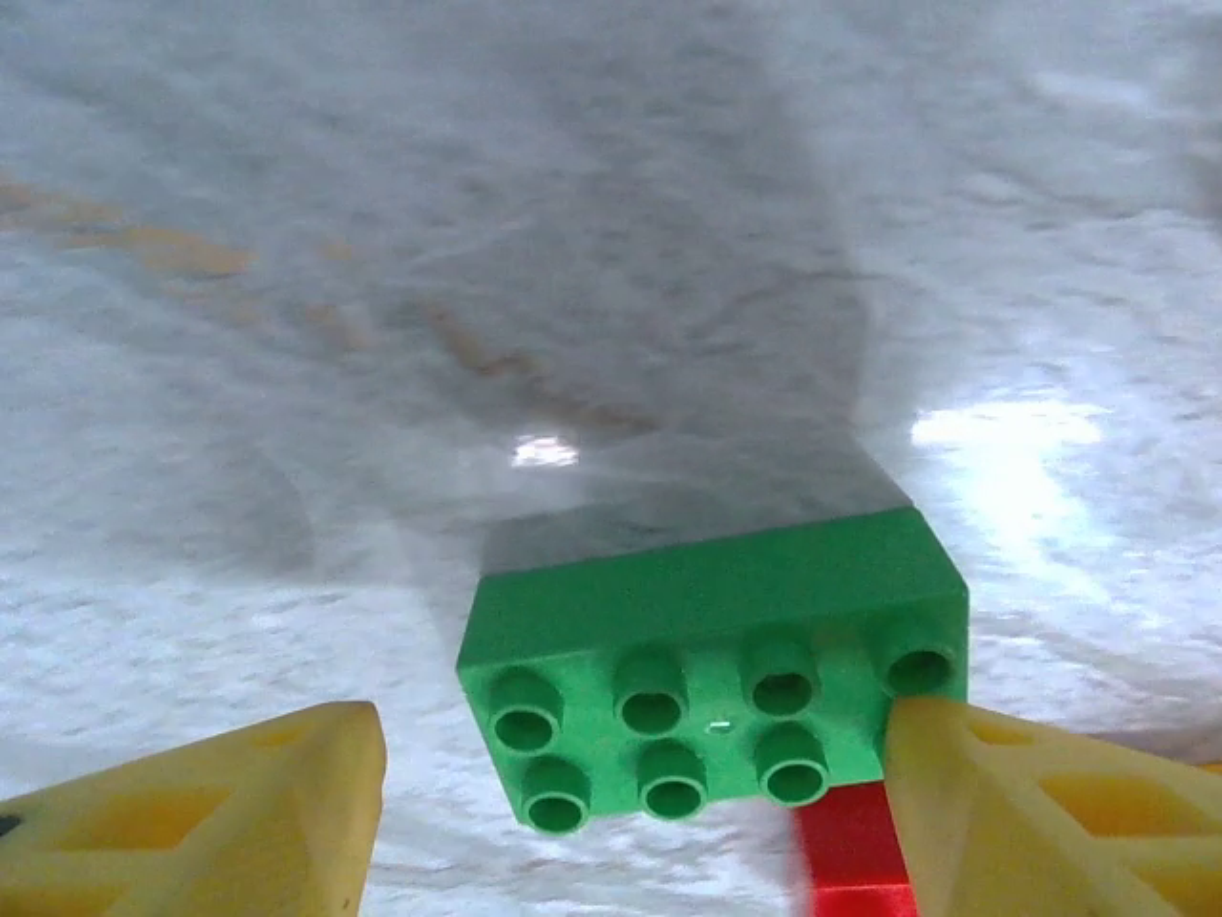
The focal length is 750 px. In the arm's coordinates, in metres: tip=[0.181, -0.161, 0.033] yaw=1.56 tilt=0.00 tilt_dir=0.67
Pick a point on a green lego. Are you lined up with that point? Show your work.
Green lego: pixel (659, 682)
Going straight down, the gripper lands at: (630, 736)
Error right in the image ≈ 0.004 m
Error up in the image ≈ 0.009 m
Image right, in the arm's axes = (cos(yaw), sin(yaw)) = (cos(1.56), sin(1.56)) = (0.011, 1.000)
Image up, in the arm's axes = (-sin(yaw), cos(yaw)) = (-1.000, 0.011)
Move = error right * image right + error up * image up = 0.004 * (0.011, 1.000) + 0.009 * (-1.000, 0.011) = (-0.009, 0.004) m
Goal = tip + move = (0.181, -0.161) + (-0.009, 0.004) = (0.172, -0.157) m
Length of the move = sqrt((-0.009)^2 + 0.004^2) = 0.010 m
Lined up (within 0.02 m)? 0.010 < 0.02, so yes
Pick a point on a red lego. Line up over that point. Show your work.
Red lego: pixel (854, 877)
Going straight down, the gripper lands at: (630, 736)
Error right in the image ≈ 0.035 m
Error up in the image ≈ -0.038 m
Image right, in the arm's axes = (cos(yaw), sin(yaw)) = (cos(1.56), sin(1.56)) = (0.011, 1.000)
Image up, in the arm's axes = (-sin(yaw), cos(yaw)) = (-1.000, 0.011)
Move = error right * image right + error up * image up = 0.035 * (0.011, 1.000) + (-0.038) * (-1.000, 0.011) = (0.038, 0.035) m
Goal = tip + move = (0.181, -0.161) + (0.038, 0.035) = (0.219, -0.126) m
Length of the move = sqrt(0.038^2 + 0.035^2) = 0.052 m
Lined up already (within 0.02 m)? 0.052 >= 0.02, so no
